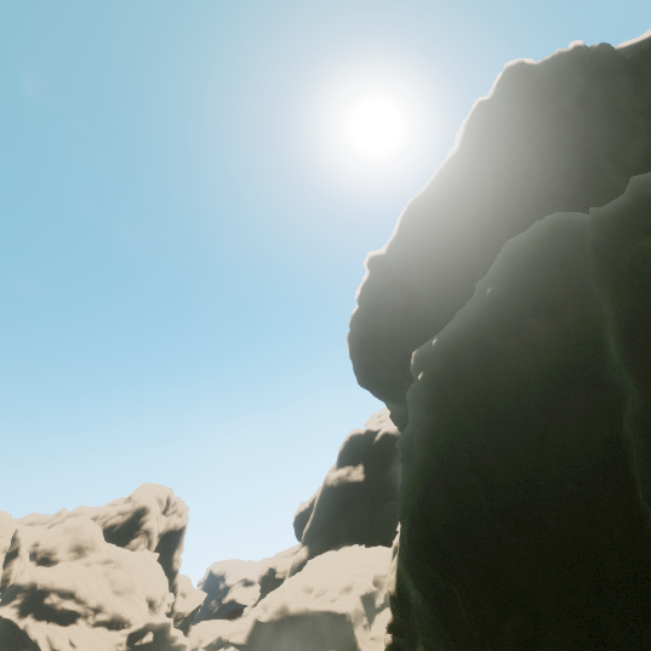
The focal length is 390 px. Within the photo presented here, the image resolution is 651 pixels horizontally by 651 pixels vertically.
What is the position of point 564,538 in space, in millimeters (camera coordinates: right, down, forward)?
(7846, 7045, 12694)

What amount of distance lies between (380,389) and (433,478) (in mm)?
32051

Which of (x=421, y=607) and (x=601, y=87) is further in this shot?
(x=601, y=87)

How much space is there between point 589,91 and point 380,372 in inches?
1214

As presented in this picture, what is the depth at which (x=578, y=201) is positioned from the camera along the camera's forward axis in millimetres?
29048

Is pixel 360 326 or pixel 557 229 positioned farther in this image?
pixel 360 326

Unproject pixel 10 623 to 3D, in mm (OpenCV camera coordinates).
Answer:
(-52554, 49767, 62133)

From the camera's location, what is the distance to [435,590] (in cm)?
1432

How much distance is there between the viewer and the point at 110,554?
7720 cm

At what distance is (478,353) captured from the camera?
14.0 m

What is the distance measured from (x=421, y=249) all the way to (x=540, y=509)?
28.4 meters

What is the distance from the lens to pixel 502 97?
3487 cm

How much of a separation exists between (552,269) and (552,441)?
6.10m

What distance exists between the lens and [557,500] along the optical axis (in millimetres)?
13058

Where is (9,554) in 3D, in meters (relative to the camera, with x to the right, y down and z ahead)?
(-48.91, 35.47, 57.93)

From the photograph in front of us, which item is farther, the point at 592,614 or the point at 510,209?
the point at 510,209

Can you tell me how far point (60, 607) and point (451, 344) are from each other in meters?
85.1

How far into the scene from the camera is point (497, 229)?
30225 millimetres

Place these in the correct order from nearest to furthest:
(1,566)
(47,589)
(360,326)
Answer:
(360,326) → (1,566) → (47,589)

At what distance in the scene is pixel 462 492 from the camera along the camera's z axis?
14179mm

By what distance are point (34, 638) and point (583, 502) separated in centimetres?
8371

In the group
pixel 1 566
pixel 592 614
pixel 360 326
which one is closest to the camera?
pixel 592 614

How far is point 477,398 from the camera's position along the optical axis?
1395cm
